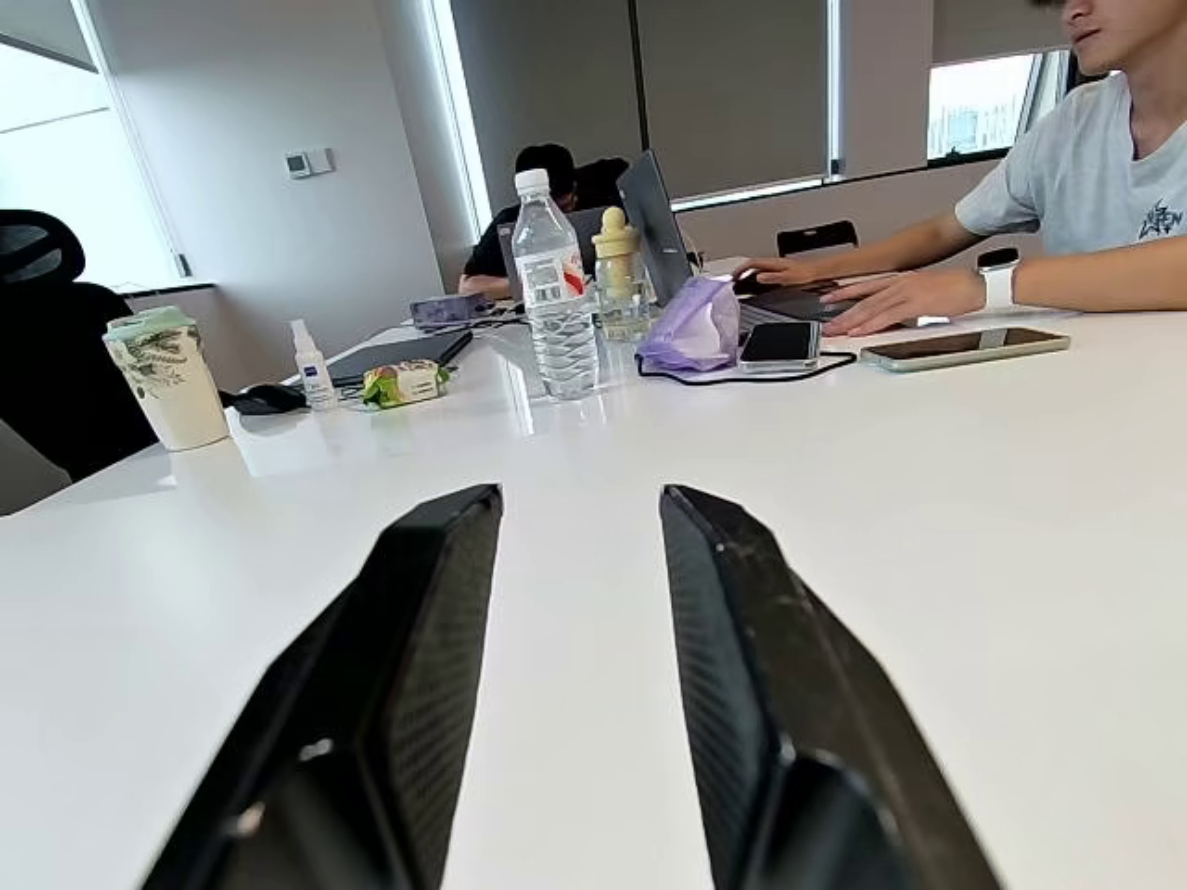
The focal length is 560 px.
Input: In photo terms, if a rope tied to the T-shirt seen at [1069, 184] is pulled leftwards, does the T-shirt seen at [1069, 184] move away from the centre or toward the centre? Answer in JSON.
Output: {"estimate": "toward the centre"}
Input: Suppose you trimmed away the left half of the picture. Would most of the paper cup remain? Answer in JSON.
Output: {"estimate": "no"}
